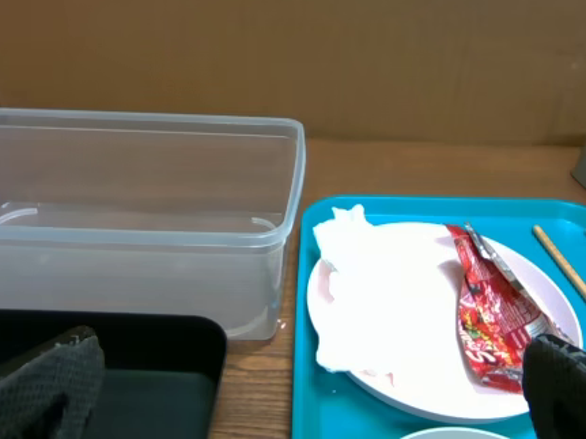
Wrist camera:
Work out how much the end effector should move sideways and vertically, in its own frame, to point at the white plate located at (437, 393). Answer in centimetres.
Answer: It's 7.3 centimetres to the right and 15.0 centimetres down.
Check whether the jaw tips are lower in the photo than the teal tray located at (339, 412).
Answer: No.
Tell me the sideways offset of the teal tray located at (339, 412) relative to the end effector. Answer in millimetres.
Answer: From here, 14 millimetres to the right.
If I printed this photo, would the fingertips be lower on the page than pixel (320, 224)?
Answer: Yes.
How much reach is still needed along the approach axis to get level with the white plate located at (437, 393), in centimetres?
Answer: 11.4 centimetres.
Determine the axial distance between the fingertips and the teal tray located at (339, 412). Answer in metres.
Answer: 0.106 metres ahead.
